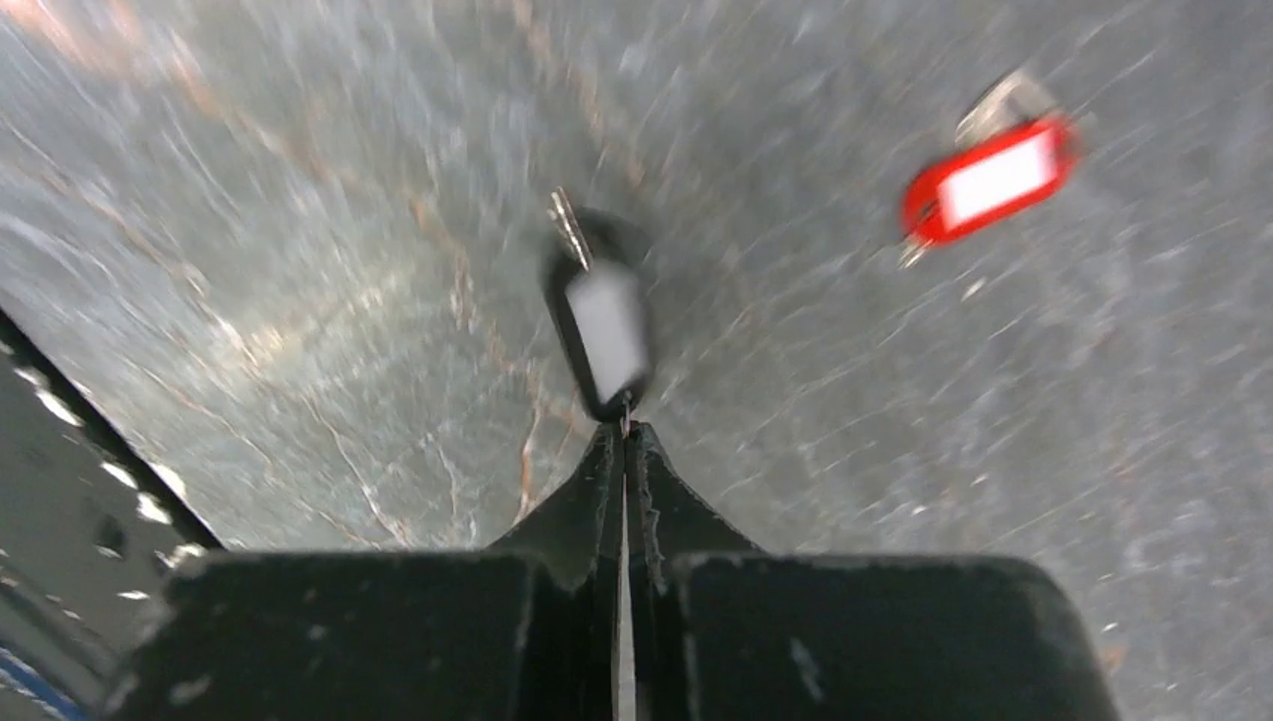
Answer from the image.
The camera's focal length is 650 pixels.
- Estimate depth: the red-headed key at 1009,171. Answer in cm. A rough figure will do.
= 17
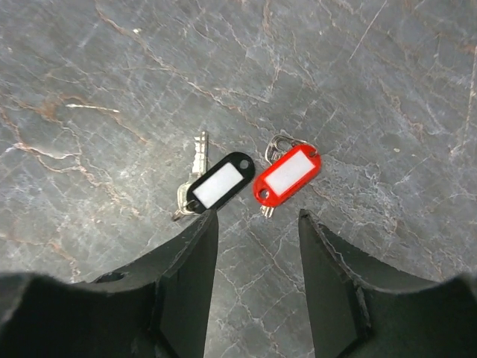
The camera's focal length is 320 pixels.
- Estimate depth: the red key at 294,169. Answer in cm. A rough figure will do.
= 20
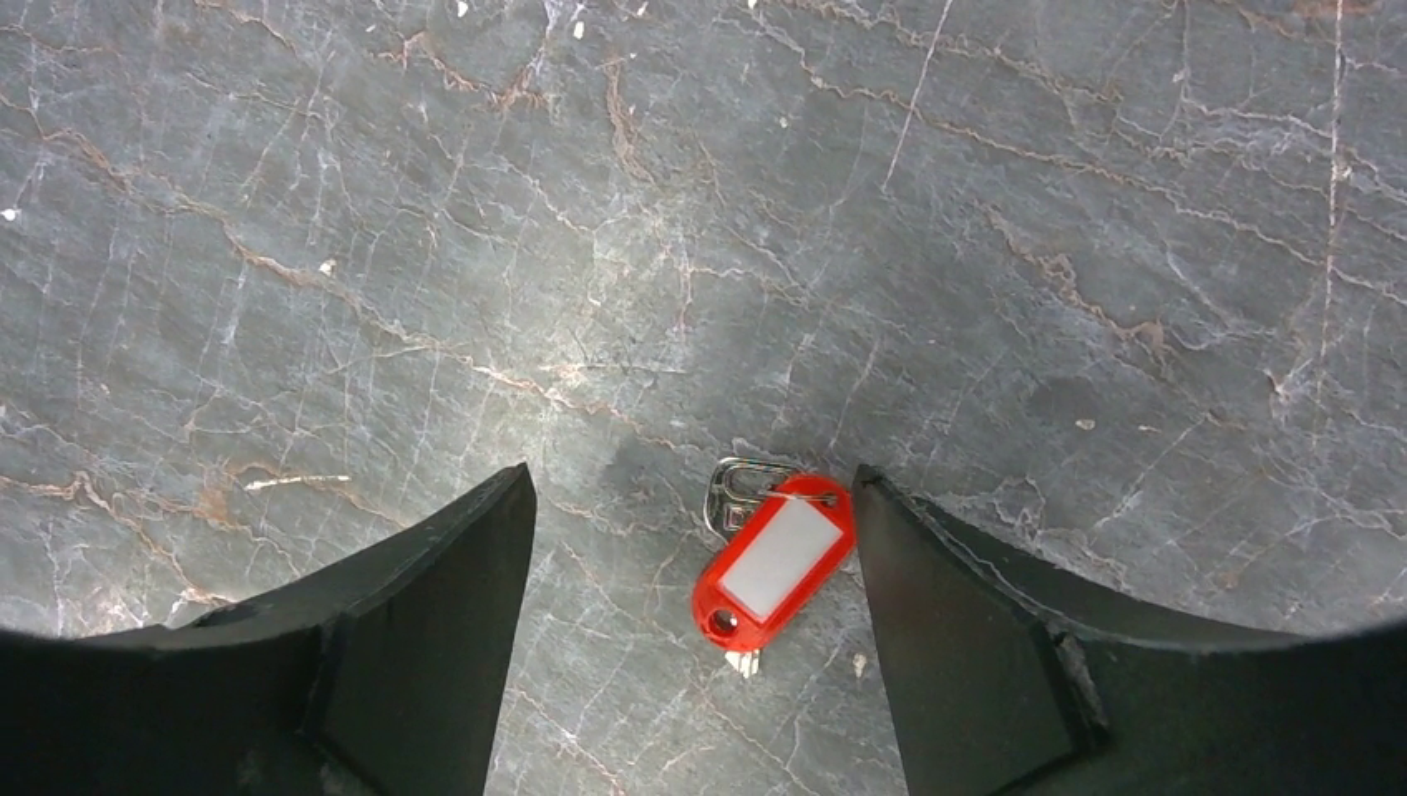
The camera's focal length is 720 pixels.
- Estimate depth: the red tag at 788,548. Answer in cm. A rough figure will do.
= 16
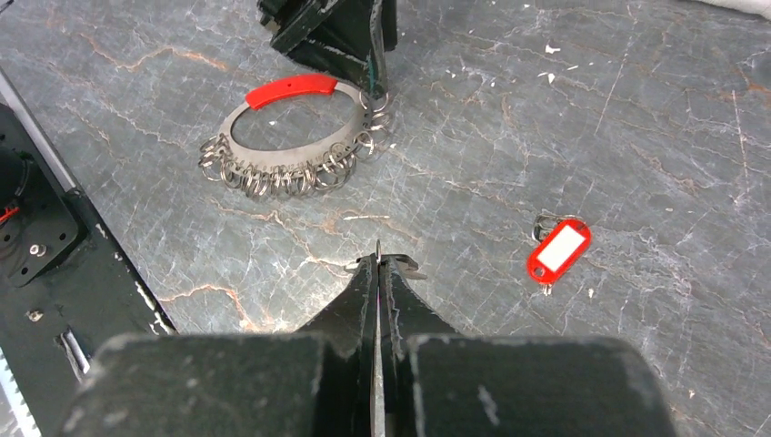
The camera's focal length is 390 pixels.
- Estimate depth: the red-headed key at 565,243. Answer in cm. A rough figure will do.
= 25
